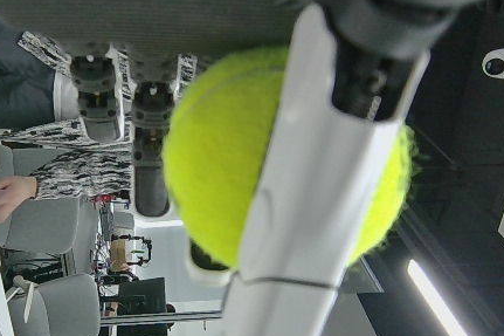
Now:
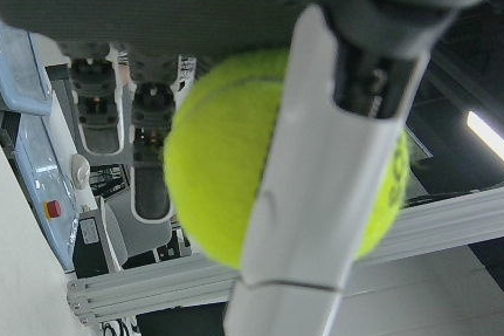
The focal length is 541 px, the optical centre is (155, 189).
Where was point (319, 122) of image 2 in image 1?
moved
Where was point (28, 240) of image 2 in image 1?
out of view
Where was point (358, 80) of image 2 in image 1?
on the gripper
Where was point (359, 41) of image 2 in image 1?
on the gripper
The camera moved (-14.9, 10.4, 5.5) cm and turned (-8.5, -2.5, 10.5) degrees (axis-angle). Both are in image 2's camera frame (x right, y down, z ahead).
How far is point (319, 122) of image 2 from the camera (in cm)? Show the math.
Same point in image 1: it moved, so can't triangulate
Depth by eye ≈ 7.9 cm
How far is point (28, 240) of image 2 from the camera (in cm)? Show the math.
Same point in image 1: out of view, so can't triangulate
Depth by eye ≈ 61.8 cm
